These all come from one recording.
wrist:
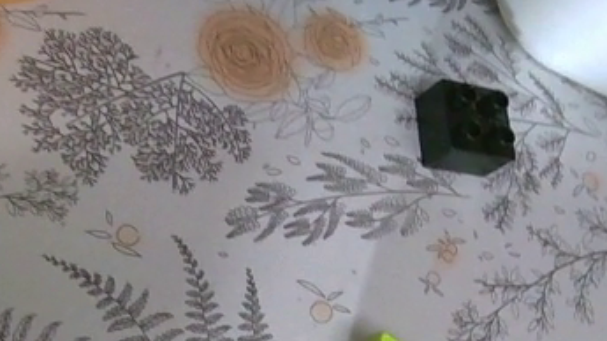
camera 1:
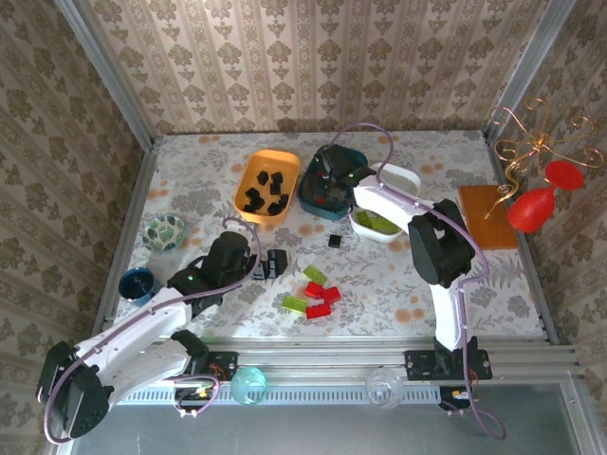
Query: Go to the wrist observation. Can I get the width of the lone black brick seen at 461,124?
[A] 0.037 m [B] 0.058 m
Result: [A]
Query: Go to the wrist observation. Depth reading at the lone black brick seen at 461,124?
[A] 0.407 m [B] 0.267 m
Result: [B]
